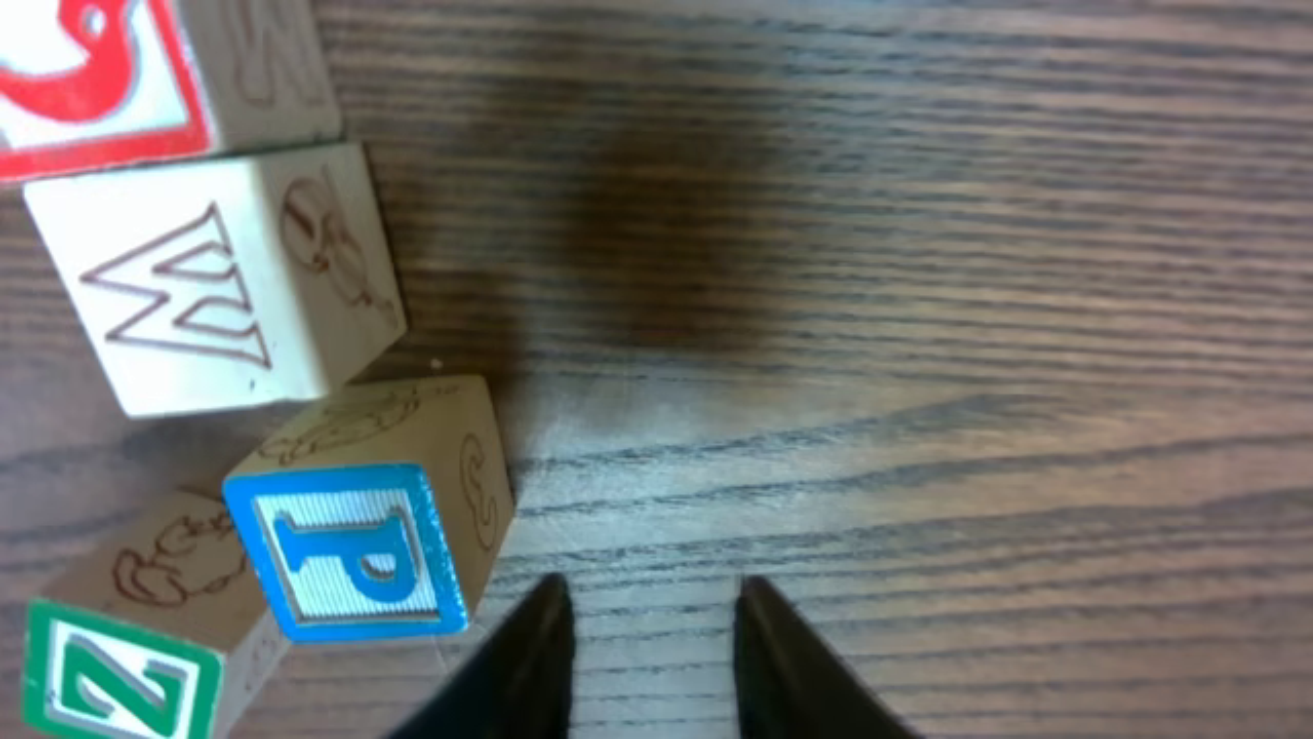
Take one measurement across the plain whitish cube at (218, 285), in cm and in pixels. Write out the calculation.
Actual size: about 3.1 cm
Edge pixels: (203, 162), (233, 407)
Apparent size = sqrt((233 - 203)^2 + (407 - 162)^2) = 247 px
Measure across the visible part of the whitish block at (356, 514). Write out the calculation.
Actual size: about 4.2 cm
Edge pixels: (238, 528), (511, 497)
Apparent size = sqrt((511 - 238)^2 + (528 - 497)^2) = 275 px
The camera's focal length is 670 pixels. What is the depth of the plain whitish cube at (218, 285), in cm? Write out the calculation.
Distance = focal length * actual size / apparent size = 670 * 3.1 / 247 = 8.4 cm
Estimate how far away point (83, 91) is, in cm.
7.2
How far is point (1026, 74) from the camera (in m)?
0.095
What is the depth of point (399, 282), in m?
0.110
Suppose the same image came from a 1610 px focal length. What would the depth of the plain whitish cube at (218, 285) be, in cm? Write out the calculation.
Distance = focal length * actual size / apparent size = 1610 * 3.1 / 247 = 20.2 cm
